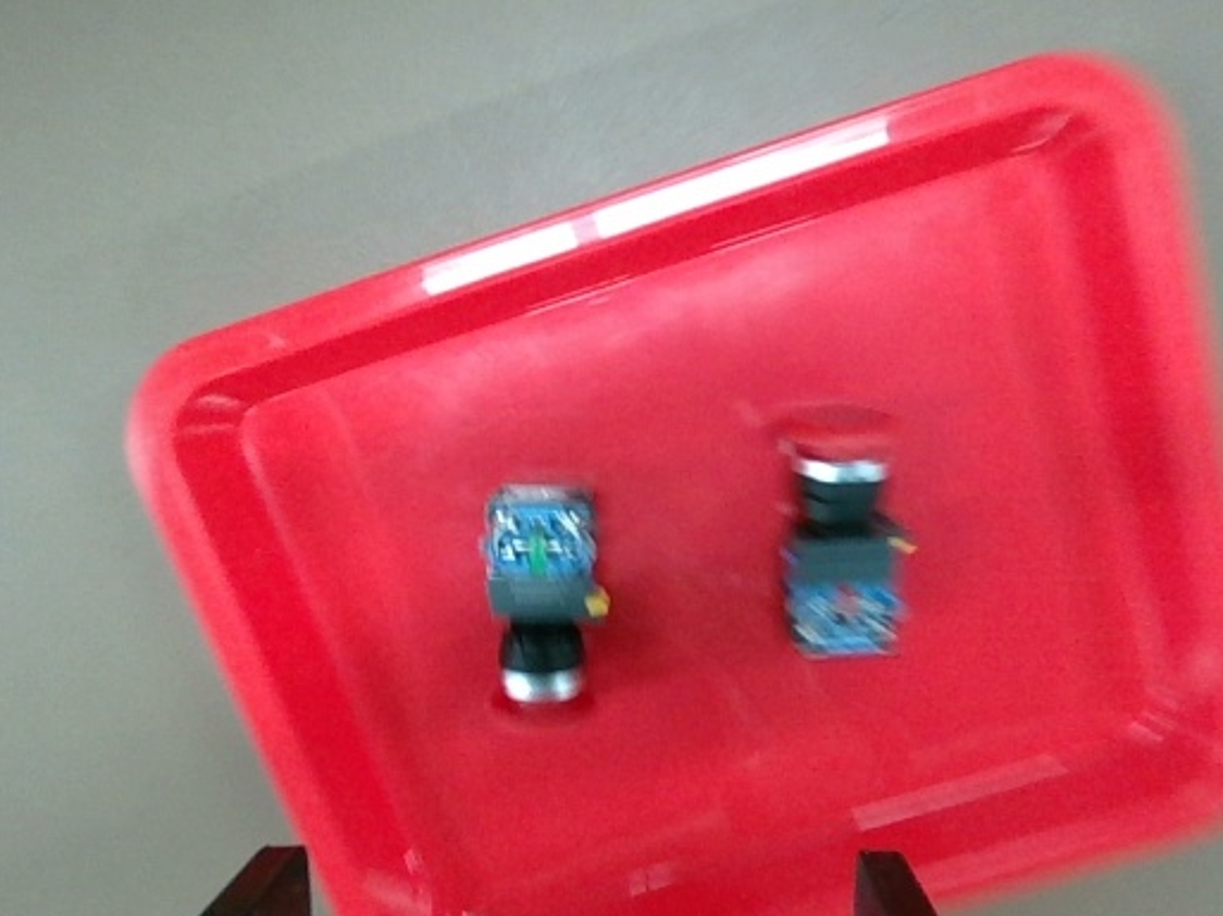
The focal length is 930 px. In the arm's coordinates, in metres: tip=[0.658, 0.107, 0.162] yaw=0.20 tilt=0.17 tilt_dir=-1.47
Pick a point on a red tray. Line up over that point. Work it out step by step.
Red tray: pixel (961, 258)
Where the gripper would land: (622, 575)
Offset right in the picture ~ 0.116 m
Offset up in the picture ~ 0.107 m
Picture right, in the arm's axes = (cos(yaw), sin(yaw)) = (cos(0.20), sin(0.20)) = (0.980, 0.199)
Picture up, in the arm's axes = (-sin(yaw), cos(yaw)) = (-0.199, 0.980)
Move = offset right * picture right + offset up * picture up = 0.116 * (0.980, 0.199) + 0.107 * (-0.199, 0.980) = (0.092, 0.128) m
Goal = tip + move = (0.658, 0.107) + (0.092, 0.128) = (0.750, 0.235) m
Distance to move = sqrt(0.092**2 + 0.128**2) = 0.158 m
Already lined up (within 0.02 m)? 0.158 >= 0.02, so no
